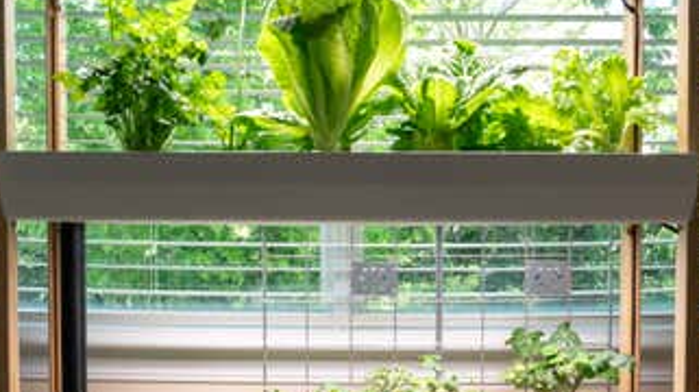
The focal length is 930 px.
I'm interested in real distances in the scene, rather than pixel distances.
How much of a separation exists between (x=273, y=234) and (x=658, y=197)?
2.50 feet

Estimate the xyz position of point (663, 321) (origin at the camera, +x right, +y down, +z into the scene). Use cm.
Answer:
(49, 20, 145)

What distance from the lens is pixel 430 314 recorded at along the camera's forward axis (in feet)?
5.76

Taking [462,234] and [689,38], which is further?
[462,234]

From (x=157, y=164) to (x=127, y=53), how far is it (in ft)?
0.63

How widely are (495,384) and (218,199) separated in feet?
2.32

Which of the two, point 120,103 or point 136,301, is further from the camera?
point 136,301

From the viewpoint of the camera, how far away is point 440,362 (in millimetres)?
1596

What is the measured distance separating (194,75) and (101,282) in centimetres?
57

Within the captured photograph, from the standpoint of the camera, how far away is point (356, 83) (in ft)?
4.52

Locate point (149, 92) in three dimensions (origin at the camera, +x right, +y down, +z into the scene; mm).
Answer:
(-284, -146, 1337)

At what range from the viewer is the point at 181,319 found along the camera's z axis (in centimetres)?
177

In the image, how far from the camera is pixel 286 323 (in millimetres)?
1758

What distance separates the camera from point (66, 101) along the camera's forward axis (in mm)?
1645

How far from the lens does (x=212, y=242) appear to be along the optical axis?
1.76 metres

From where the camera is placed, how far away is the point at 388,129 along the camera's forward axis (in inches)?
56.1

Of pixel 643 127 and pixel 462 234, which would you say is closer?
pixel 643 127

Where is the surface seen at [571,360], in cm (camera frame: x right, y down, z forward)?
(33, 25, 138)

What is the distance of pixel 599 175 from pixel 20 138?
1.08m

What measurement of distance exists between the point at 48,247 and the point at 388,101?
0.57 metres

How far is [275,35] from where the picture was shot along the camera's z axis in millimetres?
1377
